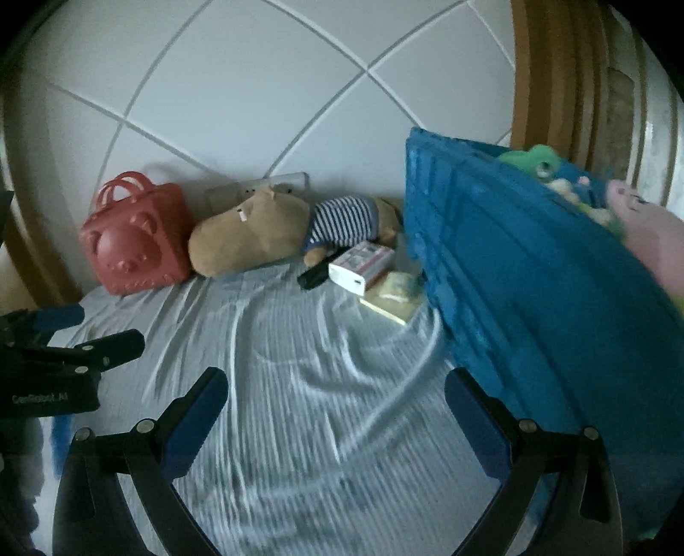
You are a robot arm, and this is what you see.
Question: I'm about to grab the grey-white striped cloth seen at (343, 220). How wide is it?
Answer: approx. 14.8 cm

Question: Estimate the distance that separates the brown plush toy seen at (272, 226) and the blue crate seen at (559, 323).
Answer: approx. 48.3 cm

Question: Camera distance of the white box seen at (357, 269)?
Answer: approx. 49.6 cm

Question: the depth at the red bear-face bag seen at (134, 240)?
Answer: approx. 43.6 cm

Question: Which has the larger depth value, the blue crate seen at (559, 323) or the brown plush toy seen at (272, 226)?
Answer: the brown plush toy

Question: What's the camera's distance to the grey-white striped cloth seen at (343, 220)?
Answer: approx. 54.4 cm

